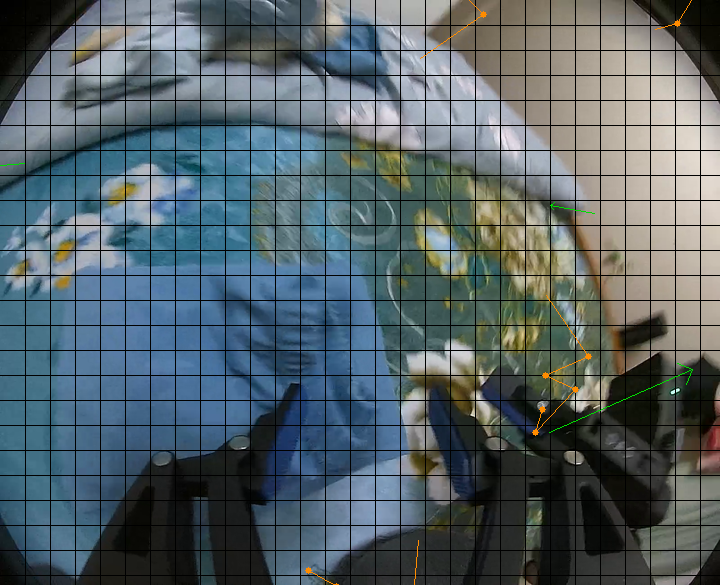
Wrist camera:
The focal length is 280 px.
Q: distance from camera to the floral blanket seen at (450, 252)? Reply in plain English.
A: Along the camera's viewing axis, the floral blanket seen at (450, 252) is 295 mm out.
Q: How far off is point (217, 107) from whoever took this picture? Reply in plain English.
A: The z-distance from the camera to point (217, 107) is 197 mm.
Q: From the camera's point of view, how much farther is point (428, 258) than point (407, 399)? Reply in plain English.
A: Point (428, 258) sits deeper in the scene than point (407, 399), by 56 mm.
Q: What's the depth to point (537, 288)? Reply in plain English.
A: Point (537, 288) appears at a camera distance of 375 mm.
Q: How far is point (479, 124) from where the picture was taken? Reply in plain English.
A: The range from the camera to point (479, 124) is 355 mm.
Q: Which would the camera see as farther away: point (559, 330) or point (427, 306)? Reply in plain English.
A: Ranking point (559, 330) and point (427, 306) by depth, the farther comes out as point (559, 330).
